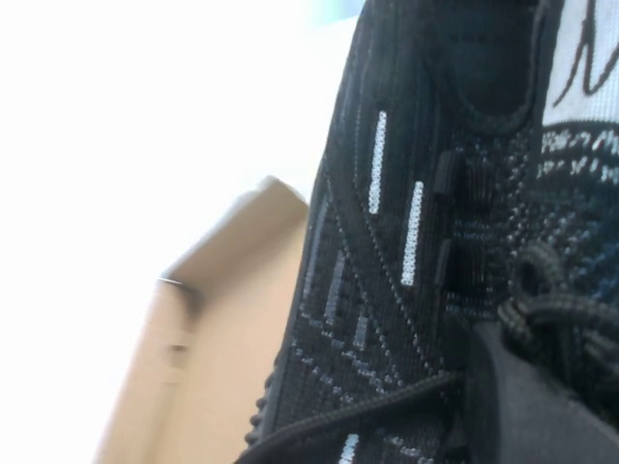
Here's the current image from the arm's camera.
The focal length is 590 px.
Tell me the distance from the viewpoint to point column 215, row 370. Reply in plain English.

Along the camera's viewing axis, point column 215, row 370 is 45.9 centimetres out.

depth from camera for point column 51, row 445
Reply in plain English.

The distance between the lens and point column 51, row 445 is 43.6 centimetres.

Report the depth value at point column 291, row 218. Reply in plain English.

Point column 291, row 218 lies at roughly 45.9 centimetres from the camera.

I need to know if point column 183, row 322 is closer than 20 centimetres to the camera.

no

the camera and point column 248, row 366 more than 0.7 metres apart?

no

